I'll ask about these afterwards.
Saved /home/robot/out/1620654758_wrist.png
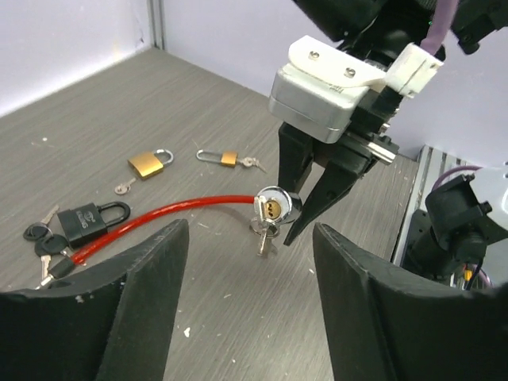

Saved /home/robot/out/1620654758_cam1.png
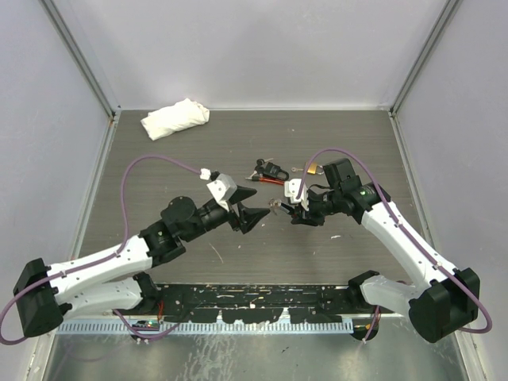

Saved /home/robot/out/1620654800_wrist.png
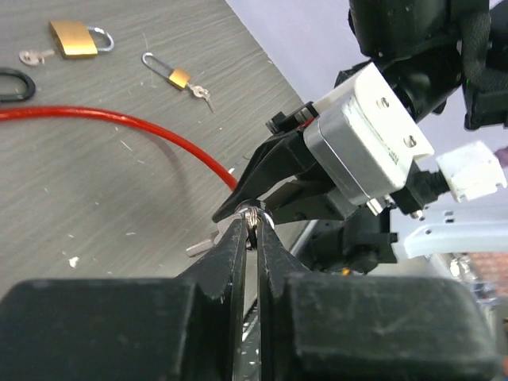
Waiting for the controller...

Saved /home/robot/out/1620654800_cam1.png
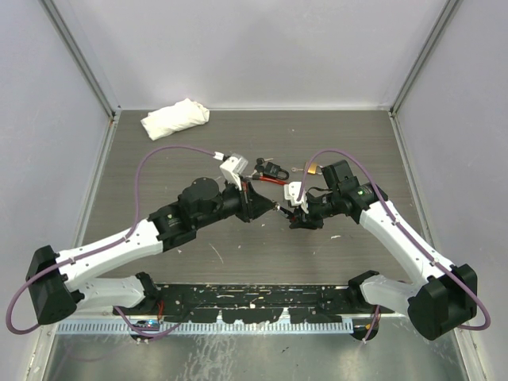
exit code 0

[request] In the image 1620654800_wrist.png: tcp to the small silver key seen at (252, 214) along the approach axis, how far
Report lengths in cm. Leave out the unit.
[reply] 1.2
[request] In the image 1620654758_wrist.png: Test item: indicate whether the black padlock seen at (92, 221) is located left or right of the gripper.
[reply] left
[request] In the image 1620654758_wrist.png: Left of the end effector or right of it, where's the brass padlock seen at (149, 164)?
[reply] left
